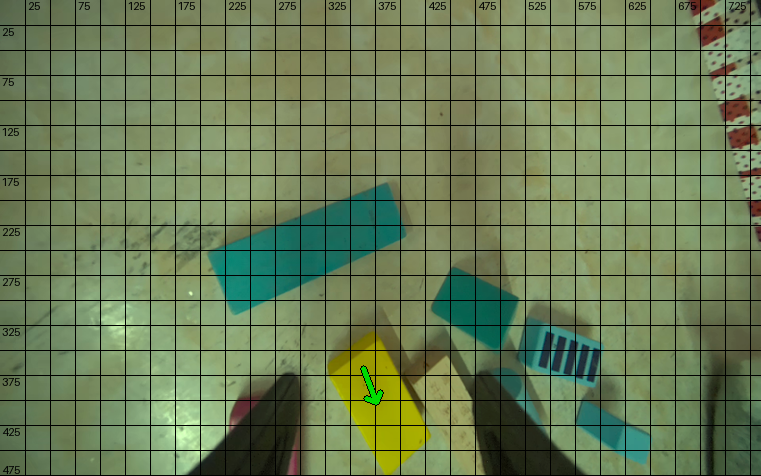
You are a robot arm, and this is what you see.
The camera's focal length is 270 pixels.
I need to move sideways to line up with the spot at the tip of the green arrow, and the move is 0.4 cm left.
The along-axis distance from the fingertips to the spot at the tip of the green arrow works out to 2.2 cm.
